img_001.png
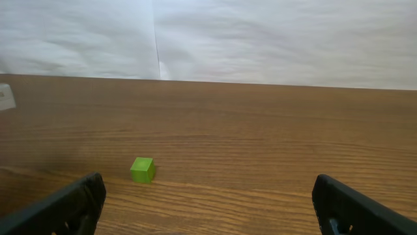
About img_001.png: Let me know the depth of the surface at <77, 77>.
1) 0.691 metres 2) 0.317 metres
1
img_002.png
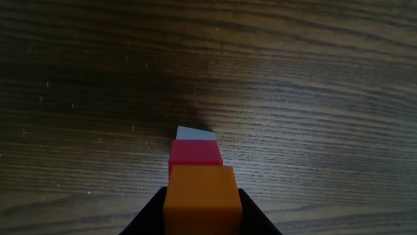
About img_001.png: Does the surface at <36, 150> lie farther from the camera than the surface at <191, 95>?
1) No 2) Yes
1
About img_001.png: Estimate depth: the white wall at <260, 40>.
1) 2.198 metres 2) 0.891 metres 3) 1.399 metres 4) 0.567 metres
4
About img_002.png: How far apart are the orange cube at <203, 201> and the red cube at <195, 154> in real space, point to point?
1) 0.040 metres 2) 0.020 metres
1
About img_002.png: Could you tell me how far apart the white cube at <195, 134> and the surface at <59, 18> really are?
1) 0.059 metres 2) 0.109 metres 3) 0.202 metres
2
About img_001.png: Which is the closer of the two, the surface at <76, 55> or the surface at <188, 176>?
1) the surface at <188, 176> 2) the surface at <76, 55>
1
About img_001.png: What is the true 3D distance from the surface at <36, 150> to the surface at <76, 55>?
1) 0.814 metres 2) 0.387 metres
2
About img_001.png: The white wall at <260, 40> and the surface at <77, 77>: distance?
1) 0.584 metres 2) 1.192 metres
1
